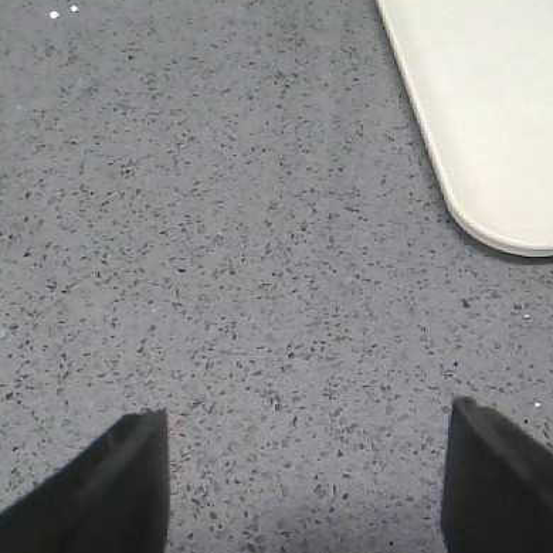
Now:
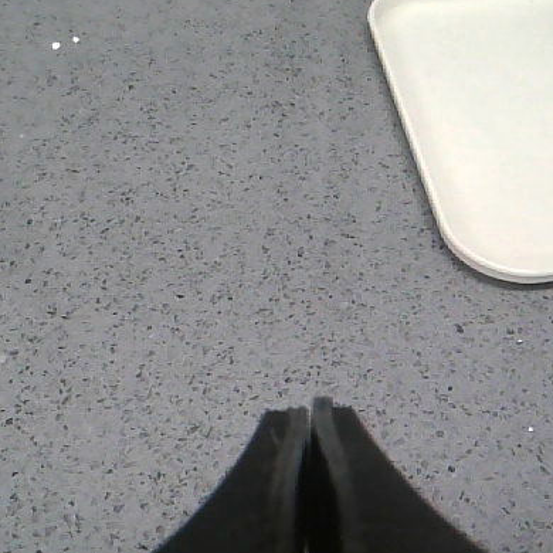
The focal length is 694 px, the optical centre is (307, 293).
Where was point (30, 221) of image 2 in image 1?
[29, 194]
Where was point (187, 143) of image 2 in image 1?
[188, 115]
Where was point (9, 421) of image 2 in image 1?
[9, 396]
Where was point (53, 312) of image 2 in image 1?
[52, 286]
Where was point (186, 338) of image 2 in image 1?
[188, 312]
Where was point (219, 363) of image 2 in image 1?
[221, 338]
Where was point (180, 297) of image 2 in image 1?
[182, 271]
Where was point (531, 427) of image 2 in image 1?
[537, 403]
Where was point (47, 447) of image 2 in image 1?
[48, 422]
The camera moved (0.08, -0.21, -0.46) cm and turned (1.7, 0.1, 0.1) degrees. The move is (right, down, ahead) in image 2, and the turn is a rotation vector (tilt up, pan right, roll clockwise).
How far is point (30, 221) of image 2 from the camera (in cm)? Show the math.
In image 1: (29, 194)
Lens distortion: small
Corrected for the turn = (29, 194) rotated by (-1.7, -0.1, -0.1) degrees = (28, 215)
Parallax in y = 215 - 221 = -6 px, too small to triangulate
Depth ≈ 31.4 cm
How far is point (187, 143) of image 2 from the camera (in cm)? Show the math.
In image 1: (188, 115)
Lens distortion: small
Corrected for the turn = (188, 115) rotated by (-1.7, -0.1, -0.1) degrees = (187, 137)
Parallax in y = 137 - 143 = -6 px, too small to triangulate
Depth ≈ 34.6 cm
